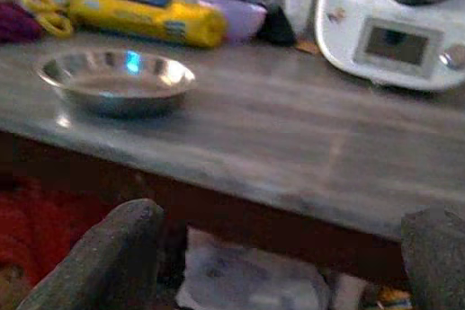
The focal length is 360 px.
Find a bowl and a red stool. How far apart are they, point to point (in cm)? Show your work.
Bowl: pixel (111, 83), depth ~ 39.7 cm
Red stool: pixel (10, 222), depth ~ 59.7 cm
Offset in the image plane ~ 29.7 cm
Depth offset = 59.7 - 39.7 = 20.0 cm
Straight-line distance = sqrt(offset in the image plane**2 + depth offset**2) = sqrt(29.7**2 + 20.0**2) = 35.8 cm
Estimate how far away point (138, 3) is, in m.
0.597
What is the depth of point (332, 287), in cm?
84.4
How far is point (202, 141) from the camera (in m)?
0.333
